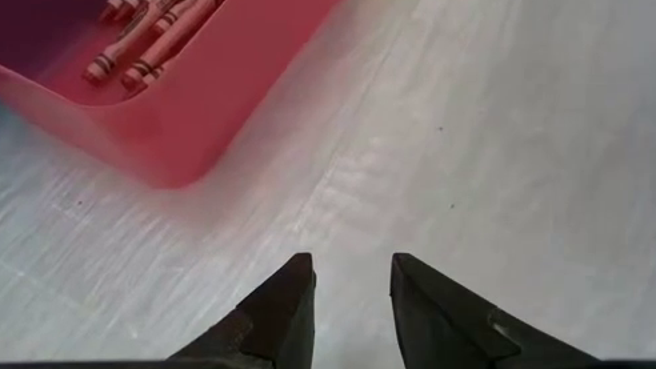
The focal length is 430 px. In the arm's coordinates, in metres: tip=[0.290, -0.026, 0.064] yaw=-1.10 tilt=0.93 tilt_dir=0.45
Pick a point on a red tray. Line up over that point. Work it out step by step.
Red tray: at (150, 103)
Where the gripper would land: (335, 340)
Error right in the picture ≈ -0.060 m
Error up in the picture ≈ 0.054 m
Picture right, in the arm's axes = (cos(yaw), sin(yaw)) = (cos(-1.10), sin(-1.10)) = (0.454, -0.891)
Picture up, in the arm's axes = (-sin(yaw), cos(yaw)) = (0.891, 0.454)
Move = error right × picture right + error up × picture up = -0.060 × (0.454, -0.891) + 0.054 × (0.891, 0.454) = (0.021, 0.078) m
Target = tip + move = (0.290, -0.026) + (0.021, 0.078) = (0.311, 0.052) m
Length of the move = √(0.021² + 0.078²) = 0.081 m
Lined up before the move (within 0.02 m)? 0.081 ≥ 0.02, so no
